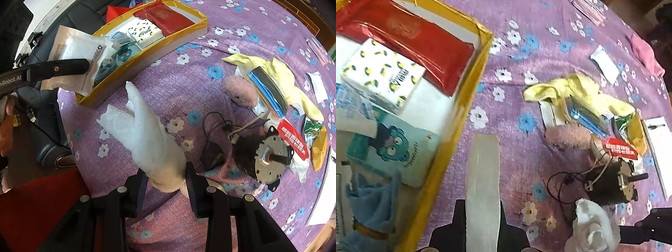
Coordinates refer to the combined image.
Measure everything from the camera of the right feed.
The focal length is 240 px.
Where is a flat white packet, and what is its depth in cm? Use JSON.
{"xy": [483, 208], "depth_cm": 8.5}
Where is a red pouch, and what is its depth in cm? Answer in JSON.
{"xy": [406, 41], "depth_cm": 22.7}
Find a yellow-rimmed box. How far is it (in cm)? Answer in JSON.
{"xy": [468, 99], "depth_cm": 21.9}
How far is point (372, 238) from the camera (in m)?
0.160
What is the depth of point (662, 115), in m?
0.512
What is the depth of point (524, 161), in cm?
27.7
